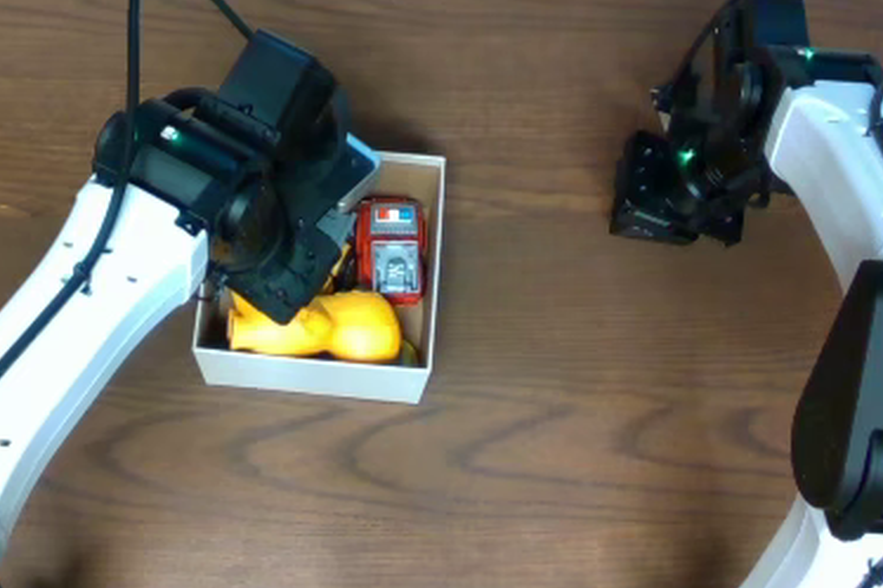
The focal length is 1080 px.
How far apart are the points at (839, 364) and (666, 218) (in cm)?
31.4
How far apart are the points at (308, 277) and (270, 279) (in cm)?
2.4
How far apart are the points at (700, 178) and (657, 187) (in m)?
0.046
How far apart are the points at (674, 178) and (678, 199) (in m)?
0.016
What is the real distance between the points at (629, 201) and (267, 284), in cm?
29.7
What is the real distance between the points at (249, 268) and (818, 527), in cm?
33.6
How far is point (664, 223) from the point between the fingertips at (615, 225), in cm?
9.9
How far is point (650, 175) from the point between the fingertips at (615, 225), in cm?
10.3
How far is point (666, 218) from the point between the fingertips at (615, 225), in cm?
10.3
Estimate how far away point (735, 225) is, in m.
0.826
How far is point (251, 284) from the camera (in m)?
0.682
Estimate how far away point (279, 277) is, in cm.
68.7
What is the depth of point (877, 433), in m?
0.498
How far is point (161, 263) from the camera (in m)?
0.490
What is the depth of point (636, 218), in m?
0.820
